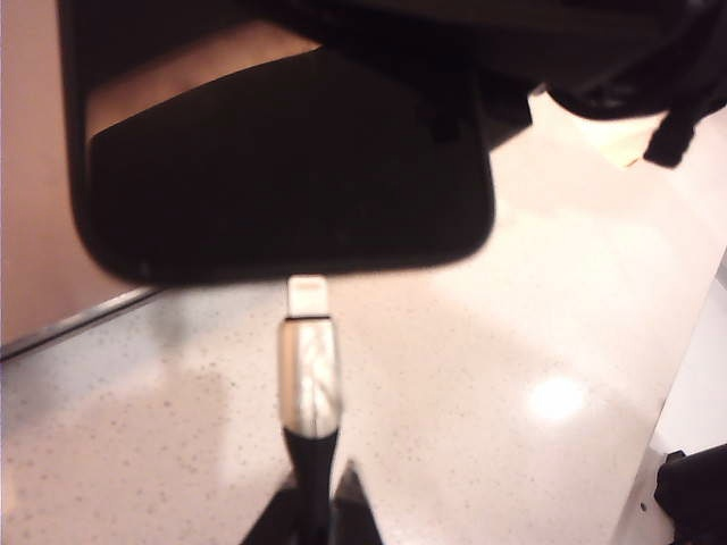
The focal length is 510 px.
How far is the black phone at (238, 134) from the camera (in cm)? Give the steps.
True size ≈ 7.6 cm
Endpoints: (69, 145), (480, 120)
Size in the image = √((480 - 69)² + (145 - 120)²) = 412 px
Distance from the camera = focal length · true size / size in the image = 510 · 7.6 / 412 = 9.4 cm
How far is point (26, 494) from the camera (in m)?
0.14
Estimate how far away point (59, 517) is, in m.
0.14
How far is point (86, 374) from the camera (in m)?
0.16
